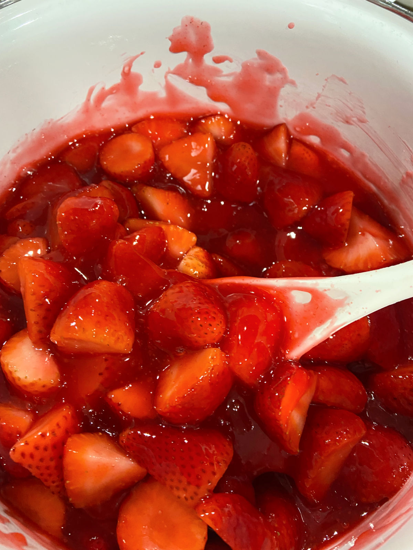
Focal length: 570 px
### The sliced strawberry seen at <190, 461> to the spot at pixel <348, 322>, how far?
2.9 inches.

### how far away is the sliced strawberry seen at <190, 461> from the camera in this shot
6.9 inches.

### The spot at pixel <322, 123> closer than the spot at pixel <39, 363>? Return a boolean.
False

